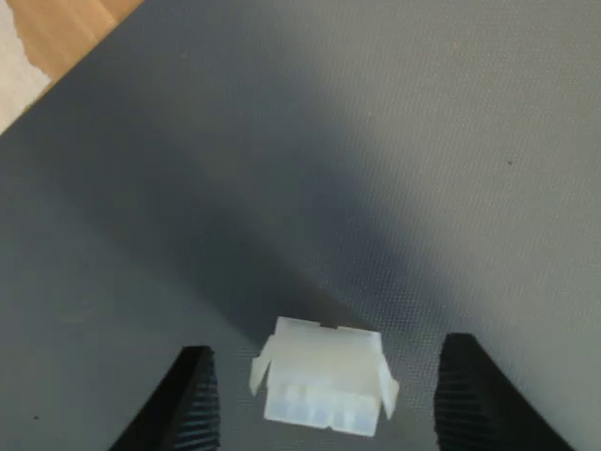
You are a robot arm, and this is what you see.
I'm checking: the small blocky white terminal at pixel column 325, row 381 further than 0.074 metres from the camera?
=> Yes
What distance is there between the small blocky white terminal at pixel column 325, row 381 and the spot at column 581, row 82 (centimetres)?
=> approx 7.9 centimetres
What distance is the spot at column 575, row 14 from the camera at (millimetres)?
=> Roughly 114 millimetres.
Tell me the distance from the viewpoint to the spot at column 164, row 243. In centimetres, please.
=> It's roughly 13.5 centimetres from the lens.
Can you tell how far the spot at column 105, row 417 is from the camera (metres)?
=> Depth: 0.151 metres.
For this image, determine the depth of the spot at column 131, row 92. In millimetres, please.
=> Estimated at 125 millimetres.
